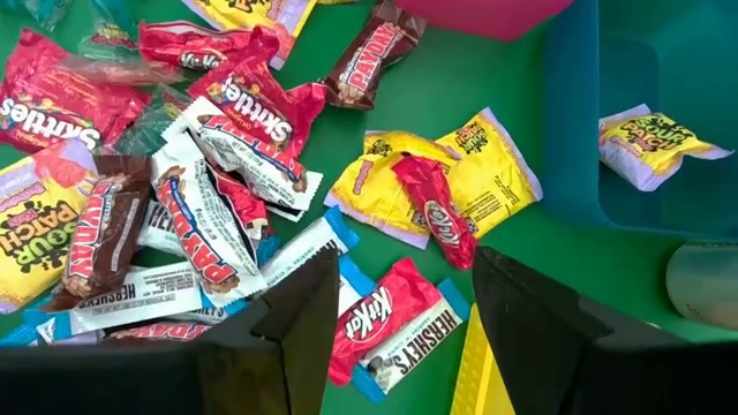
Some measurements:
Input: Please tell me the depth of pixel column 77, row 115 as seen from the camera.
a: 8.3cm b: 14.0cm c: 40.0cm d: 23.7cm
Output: d: 23.7cm
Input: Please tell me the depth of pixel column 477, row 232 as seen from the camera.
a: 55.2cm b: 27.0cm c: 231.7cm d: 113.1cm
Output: b: 27.0cm
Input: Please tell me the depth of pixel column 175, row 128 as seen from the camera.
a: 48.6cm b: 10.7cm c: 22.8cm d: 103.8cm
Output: c: 22.8cm
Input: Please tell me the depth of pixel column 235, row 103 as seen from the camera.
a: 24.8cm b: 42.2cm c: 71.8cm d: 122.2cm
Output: a: 24.8cm
